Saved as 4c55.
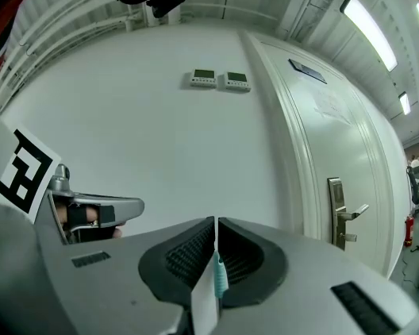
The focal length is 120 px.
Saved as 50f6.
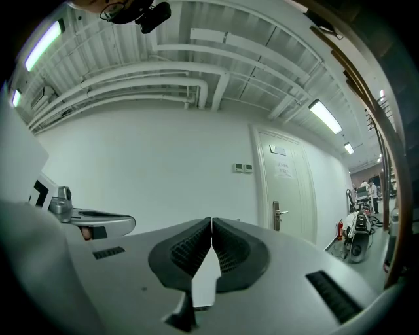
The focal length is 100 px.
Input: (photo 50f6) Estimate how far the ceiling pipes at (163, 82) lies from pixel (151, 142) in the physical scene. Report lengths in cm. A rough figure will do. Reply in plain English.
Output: The distance from pixel (151, 142) to the ceiling pipes at (163, 82) is 63 centimeters.
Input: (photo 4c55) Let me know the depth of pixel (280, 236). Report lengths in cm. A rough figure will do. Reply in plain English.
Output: Relative to the camera, pixel (280, 236) sits at a depth of 6 centimeters.
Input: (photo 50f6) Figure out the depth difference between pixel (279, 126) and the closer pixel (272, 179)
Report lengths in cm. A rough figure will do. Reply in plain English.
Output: Relative to pixel (272, 179), pixel (279, 126) is further back by 38 centimeters.
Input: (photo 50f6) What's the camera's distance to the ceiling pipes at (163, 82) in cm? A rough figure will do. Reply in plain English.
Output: In camera coordinates, the ceiling pipes at (163, 82) has a depth of 75 centimeters.
